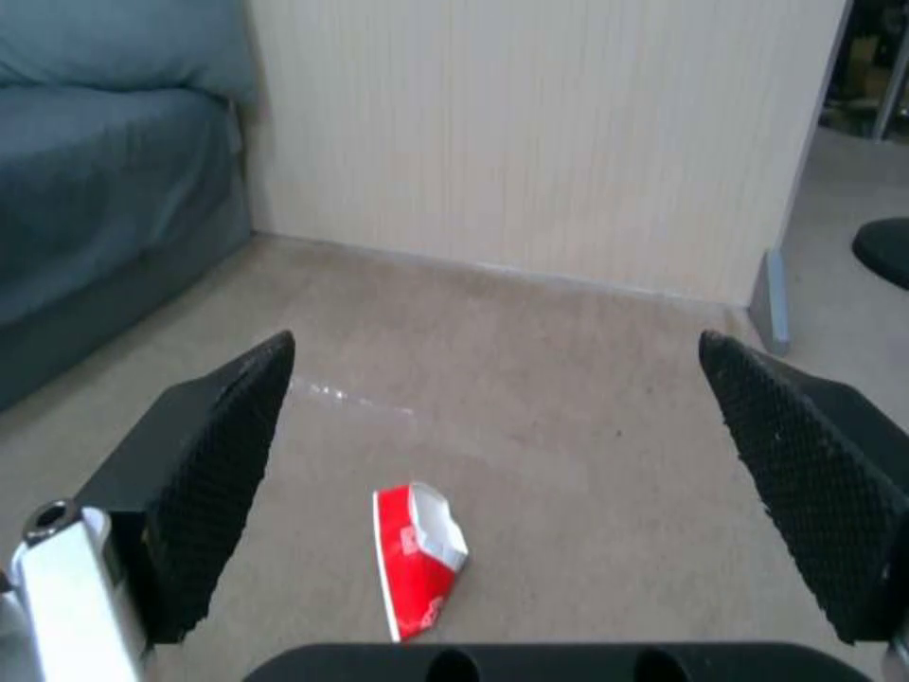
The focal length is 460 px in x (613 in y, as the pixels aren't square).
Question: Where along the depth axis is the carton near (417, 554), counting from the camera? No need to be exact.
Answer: 54 cm

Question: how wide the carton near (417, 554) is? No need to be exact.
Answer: 11 cm

